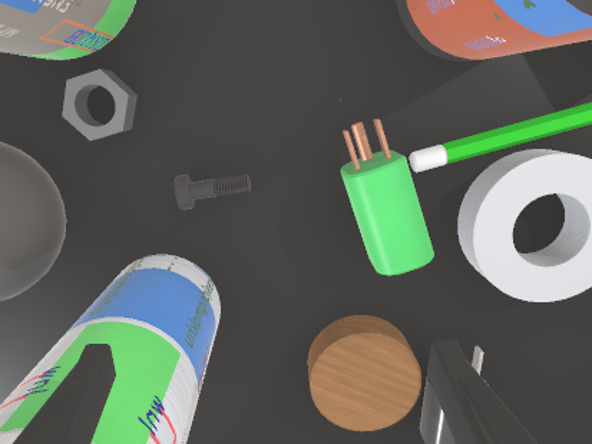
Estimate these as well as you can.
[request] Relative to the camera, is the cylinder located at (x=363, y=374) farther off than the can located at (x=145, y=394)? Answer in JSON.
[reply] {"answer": true}
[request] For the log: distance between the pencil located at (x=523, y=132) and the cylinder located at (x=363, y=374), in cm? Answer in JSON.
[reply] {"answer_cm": 12.5}
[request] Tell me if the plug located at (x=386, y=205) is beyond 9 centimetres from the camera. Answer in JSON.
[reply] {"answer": true}
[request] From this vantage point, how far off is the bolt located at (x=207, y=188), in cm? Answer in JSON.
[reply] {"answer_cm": 21.2}
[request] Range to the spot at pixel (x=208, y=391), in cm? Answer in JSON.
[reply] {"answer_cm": 24.9}
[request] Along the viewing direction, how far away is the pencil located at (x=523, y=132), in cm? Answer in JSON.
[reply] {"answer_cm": 21.4}
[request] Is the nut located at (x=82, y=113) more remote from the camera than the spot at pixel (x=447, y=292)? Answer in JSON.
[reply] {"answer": false}
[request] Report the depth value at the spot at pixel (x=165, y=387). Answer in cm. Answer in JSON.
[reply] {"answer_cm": 14.1}
